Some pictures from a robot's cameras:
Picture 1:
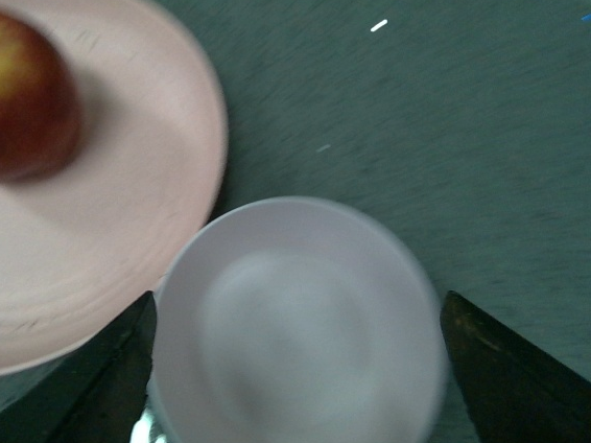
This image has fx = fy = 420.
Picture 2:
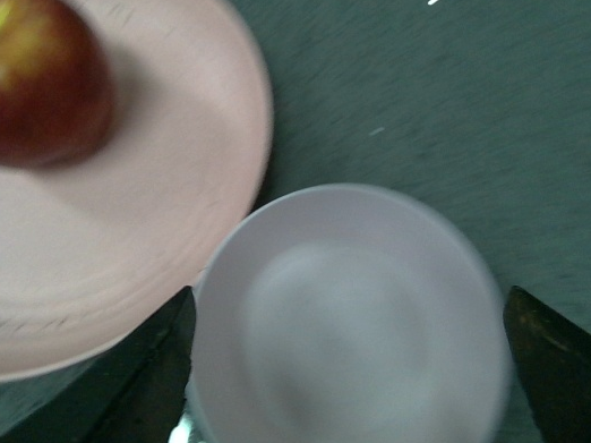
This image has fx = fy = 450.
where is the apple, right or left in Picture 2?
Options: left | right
left
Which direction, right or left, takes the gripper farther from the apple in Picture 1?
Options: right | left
right
